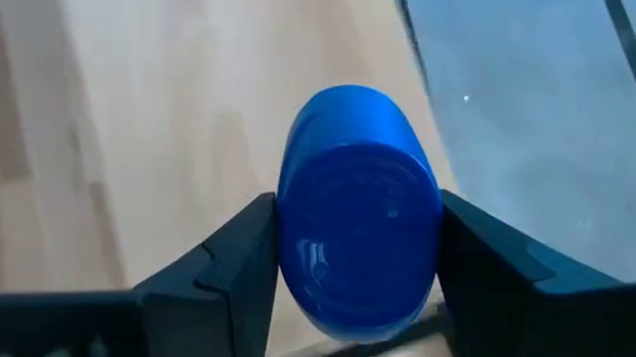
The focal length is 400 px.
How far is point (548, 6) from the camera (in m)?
1.419
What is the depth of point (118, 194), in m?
0.215
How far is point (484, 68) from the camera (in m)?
1.341
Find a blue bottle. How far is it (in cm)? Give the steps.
Pixel: (360, 205)
Edge pixels: (278, 214), (440, 214)
Size in pixels = 440 - 278 = 162 px
Actual size: about 3.6 cm
Distance from the camera = focal length * actual size / size in pixels = 400 * 3.6 / 162 = 8.9 cm
